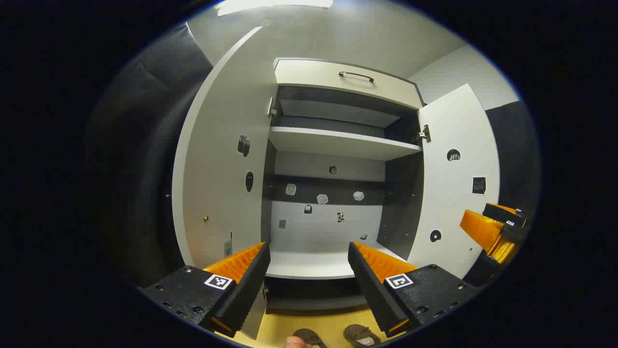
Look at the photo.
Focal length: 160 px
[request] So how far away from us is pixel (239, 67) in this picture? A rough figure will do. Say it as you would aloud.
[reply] fourteen centimetres
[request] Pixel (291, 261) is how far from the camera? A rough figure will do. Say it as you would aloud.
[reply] forty-two centimetres
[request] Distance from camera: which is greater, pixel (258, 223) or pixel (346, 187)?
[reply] pixel (346, 187)
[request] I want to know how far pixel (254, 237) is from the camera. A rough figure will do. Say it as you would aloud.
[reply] twenty-eight centimetres
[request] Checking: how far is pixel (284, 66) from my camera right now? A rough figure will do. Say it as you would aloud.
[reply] thirty-eight centimetres
